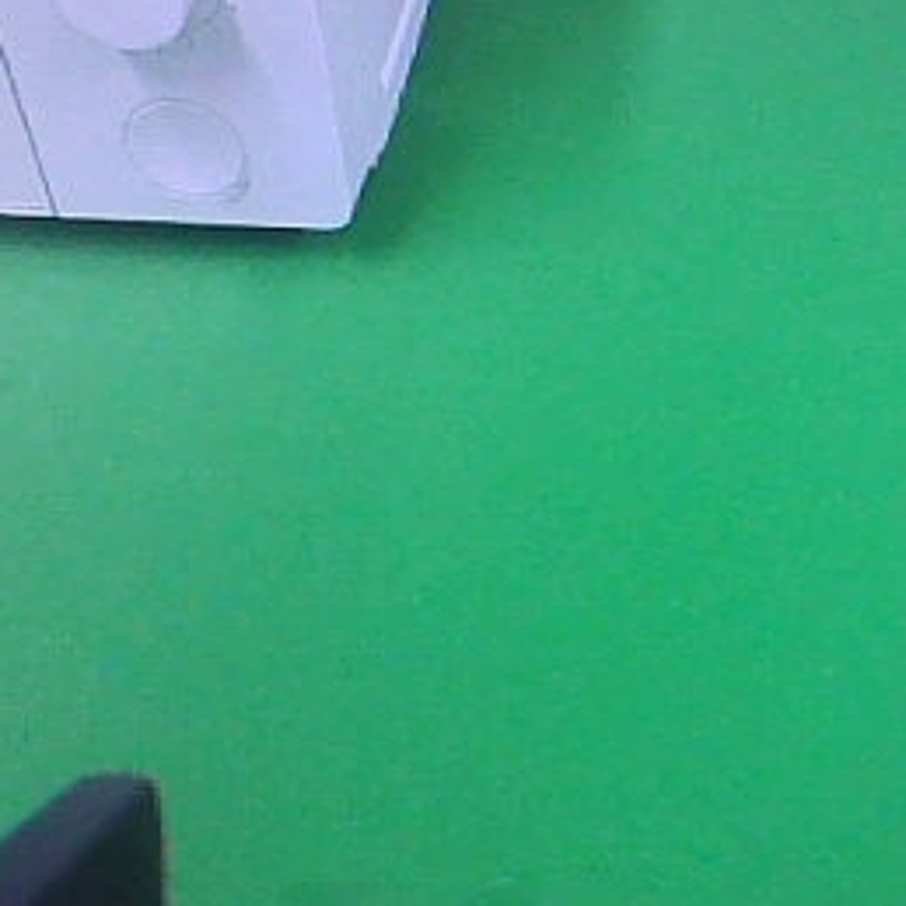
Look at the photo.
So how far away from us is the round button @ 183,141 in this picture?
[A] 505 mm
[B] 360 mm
[A]
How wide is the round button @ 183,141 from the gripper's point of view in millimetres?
34 mm
